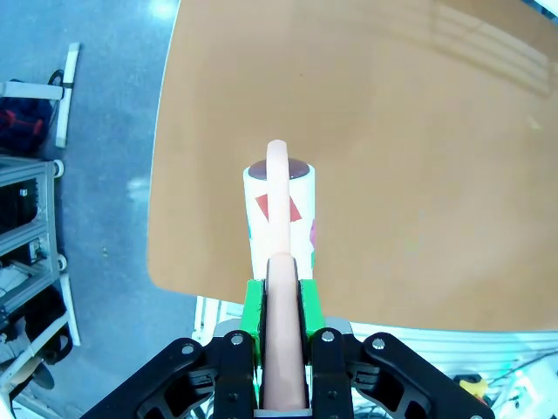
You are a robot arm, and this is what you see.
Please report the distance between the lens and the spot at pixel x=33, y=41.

109.7 cm.

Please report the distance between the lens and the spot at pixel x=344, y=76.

38.9 cm.

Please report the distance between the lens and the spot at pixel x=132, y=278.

134.2 cm.

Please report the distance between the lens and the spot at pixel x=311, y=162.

41.8 cm.

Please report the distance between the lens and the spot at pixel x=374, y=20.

36.7 cm.

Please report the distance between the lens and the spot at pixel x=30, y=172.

107.8 cm.

